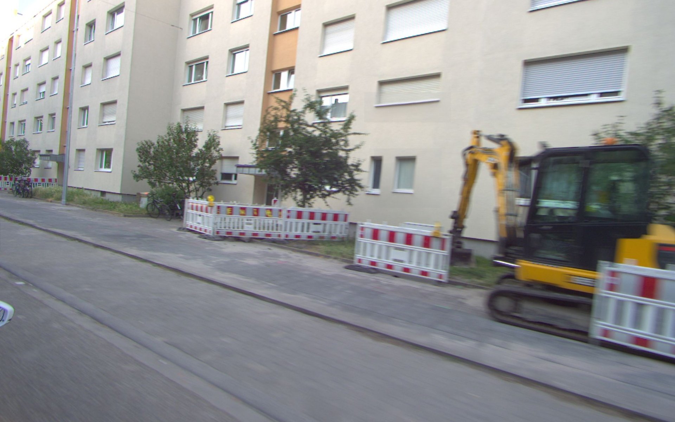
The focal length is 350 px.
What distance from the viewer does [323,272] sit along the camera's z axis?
7.64 meters

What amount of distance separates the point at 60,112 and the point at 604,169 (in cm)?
3328

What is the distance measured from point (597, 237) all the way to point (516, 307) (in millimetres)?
1437

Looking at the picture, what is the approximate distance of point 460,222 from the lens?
8.97 meters

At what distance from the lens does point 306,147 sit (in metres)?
10.1

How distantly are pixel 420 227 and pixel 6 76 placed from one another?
47276mm

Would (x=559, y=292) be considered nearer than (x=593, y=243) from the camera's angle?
No

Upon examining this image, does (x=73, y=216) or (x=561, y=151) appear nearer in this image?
(x=561, y=151)

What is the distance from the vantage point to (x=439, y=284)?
25.2 feet

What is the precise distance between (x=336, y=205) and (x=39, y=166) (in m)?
28.7

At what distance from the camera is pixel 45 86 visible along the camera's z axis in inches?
1113

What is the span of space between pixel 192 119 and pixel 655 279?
2174 centimetres

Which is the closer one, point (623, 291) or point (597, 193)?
point (623, 291)

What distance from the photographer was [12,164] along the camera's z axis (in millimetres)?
25749

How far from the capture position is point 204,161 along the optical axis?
17.6m

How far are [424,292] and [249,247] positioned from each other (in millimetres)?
5507

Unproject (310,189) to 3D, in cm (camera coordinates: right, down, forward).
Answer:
(-98, -102, 1174)

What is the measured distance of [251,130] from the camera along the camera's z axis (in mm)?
17253

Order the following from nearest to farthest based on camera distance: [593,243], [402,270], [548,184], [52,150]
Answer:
[593,243] < [548,184] < [402,270] < [52,150]

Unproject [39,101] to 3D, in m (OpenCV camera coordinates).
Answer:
(-25.16, -9.60, 29.15)

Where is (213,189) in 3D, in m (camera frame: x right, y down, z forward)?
(-6.82, -1.61, 18.88)

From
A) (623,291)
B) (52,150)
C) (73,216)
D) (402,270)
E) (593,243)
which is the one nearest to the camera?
(623,291)

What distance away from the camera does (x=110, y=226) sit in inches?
458
